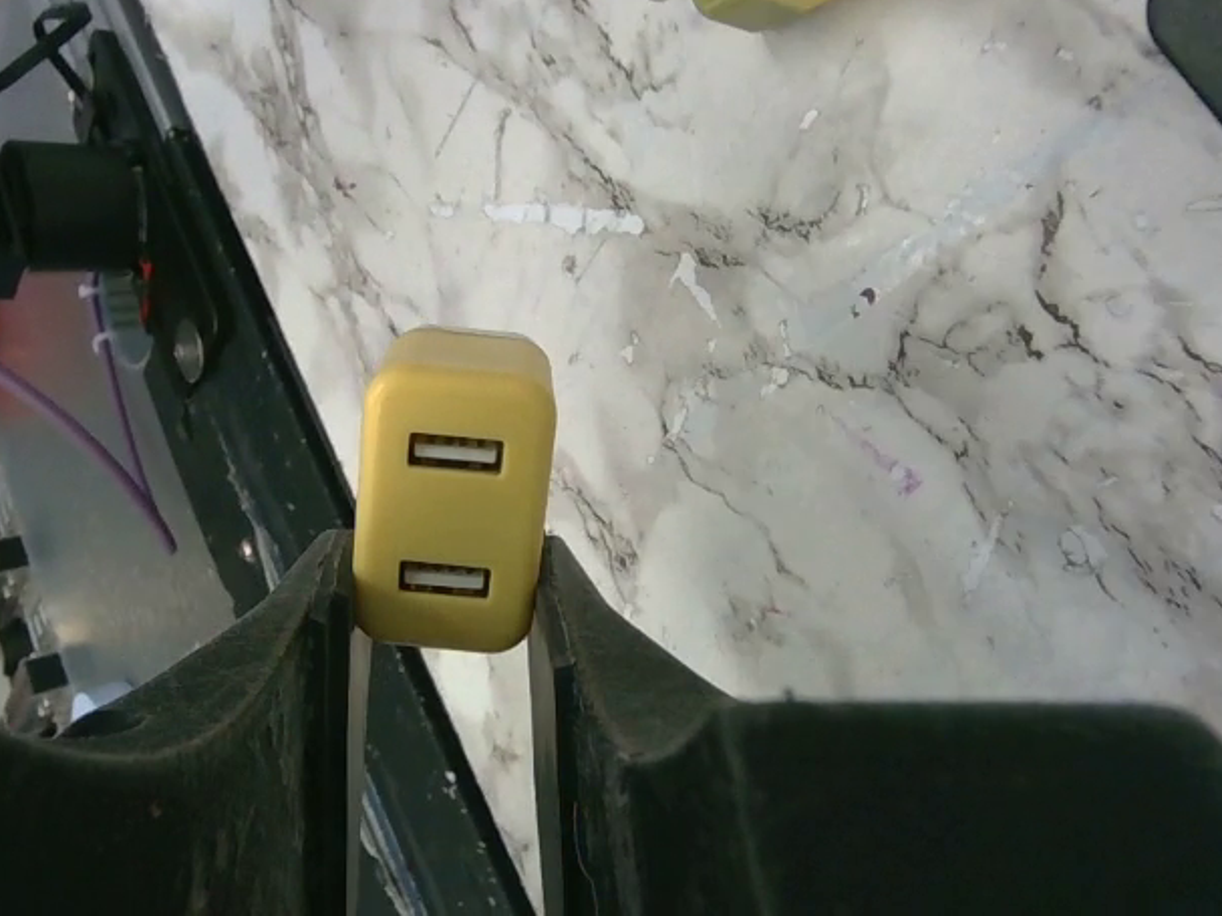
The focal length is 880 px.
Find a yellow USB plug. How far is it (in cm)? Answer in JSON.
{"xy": [453, 484], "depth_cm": 11.6}
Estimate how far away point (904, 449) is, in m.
0.179
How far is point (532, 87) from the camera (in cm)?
24.1
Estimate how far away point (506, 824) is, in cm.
30.2
